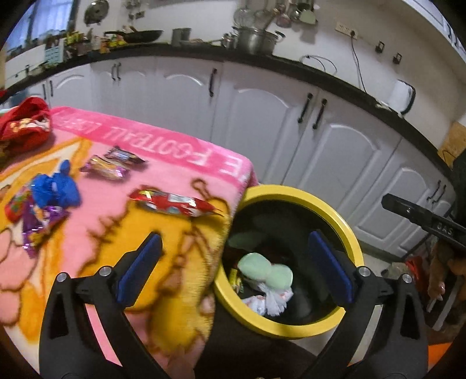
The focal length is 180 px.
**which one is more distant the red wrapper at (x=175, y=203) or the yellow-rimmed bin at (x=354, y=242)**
The yellow-rimmed bin

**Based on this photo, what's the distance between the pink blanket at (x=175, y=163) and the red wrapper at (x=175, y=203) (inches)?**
~3.8 in

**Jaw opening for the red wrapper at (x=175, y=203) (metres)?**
~0.022 m

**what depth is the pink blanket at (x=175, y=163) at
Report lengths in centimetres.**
~26.2 cm

